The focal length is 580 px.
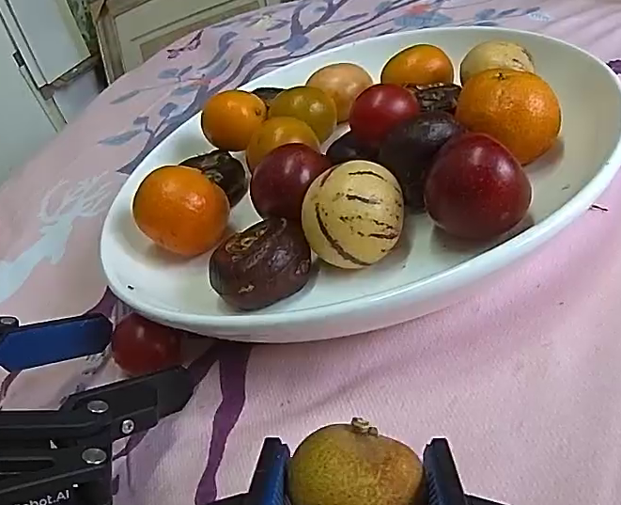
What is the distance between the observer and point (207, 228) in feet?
0.853

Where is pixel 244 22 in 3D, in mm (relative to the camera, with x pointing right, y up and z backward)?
(-87, 295, -698)

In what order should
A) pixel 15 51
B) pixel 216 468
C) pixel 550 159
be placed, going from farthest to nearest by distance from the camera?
1. pixel 15 51
2. pixel 550 159
3. pixel 216 468

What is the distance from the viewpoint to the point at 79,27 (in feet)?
4.978

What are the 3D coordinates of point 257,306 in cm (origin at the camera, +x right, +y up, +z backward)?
(-2.0, -2.0, -22.2)

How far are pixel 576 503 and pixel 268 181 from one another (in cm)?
17.5

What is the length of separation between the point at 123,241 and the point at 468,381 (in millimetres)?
181

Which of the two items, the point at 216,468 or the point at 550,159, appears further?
the point at 550,159

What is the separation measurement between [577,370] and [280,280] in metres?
0.111

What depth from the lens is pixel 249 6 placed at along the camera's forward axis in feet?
4.255

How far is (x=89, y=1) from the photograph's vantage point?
5.048 feet

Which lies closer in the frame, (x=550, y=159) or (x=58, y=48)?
(x=550, y=159)

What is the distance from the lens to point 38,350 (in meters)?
0.223

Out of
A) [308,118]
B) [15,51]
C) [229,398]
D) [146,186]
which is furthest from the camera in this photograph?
[15,51]

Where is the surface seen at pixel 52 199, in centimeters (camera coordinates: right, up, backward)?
(-21.0, 4.6, -43.7)

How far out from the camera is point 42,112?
1.450 metres

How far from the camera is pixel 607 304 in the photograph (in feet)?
0.578

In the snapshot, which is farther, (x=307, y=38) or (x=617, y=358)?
(x=307, y=38)

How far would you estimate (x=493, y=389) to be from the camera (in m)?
0.168

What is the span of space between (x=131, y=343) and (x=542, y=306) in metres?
0.158

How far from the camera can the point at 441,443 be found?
111 millimetres

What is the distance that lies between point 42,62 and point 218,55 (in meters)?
1.089

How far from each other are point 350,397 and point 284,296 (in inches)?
2.04
